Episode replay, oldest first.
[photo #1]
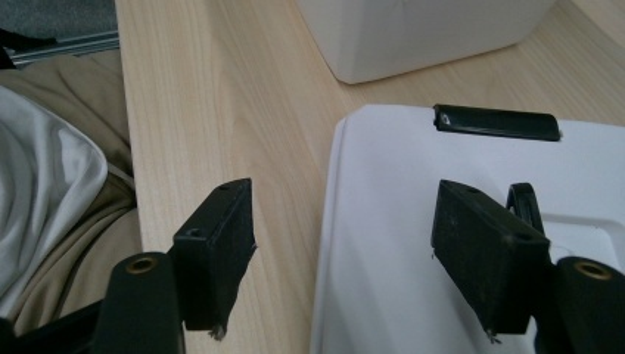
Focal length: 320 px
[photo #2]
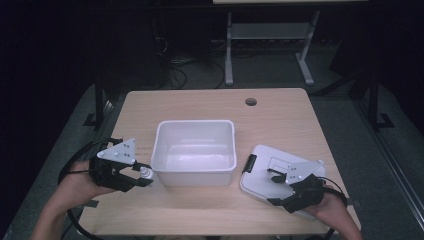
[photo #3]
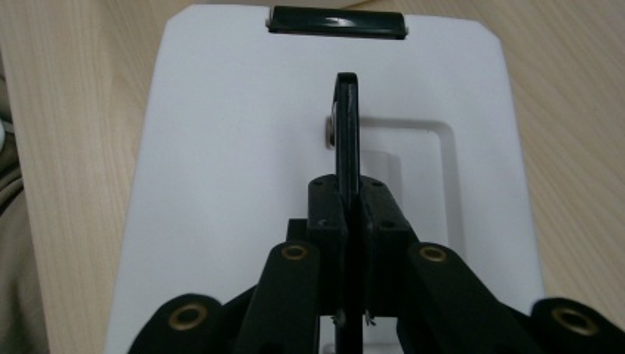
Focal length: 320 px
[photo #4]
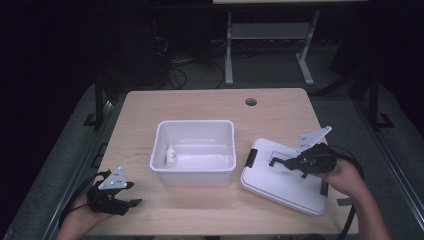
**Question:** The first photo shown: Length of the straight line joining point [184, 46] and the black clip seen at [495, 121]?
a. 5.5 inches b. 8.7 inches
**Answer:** b.

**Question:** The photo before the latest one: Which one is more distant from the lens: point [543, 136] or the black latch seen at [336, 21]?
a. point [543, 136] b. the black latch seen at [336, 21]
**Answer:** a.

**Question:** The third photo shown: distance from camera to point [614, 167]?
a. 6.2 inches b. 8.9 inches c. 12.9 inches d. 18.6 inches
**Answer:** b.

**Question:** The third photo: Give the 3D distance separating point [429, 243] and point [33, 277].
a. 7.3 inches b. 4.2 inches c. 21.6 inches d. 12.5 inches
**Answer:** d.

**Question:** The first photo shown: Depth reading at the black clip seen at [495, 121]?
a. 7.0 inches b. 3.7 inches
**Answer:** a.

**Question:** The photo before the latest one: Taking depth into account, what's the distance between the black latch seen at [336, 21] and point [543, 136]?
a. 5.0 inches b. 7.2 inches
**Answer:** b.

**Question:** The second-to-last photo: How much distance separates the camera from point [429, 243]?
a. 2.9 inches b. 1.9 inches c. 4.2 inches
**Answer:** a.

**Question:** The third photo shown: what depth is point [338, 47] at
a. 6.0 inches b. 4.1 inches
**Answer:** a.

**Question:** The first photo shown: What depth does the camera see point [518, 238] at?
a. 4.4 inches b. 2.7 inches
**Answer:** b.

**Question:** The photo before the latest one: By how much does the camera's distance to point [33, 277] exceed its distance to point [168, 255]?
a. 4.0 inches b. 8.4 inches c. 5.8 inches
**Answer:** c.

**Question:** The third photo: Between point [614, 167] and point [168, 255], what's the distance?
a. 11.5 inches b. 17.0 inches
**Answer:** a.

